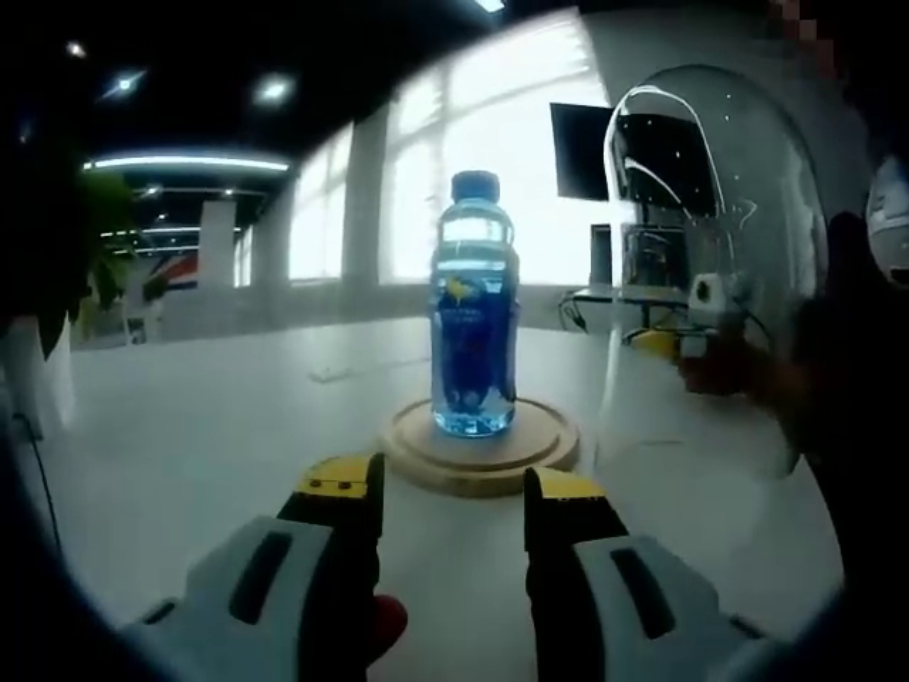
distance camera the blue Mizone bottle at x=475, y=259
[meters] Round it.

about 0.21m

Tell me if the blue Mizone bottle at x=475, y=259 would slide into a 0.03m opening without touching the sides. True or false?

false

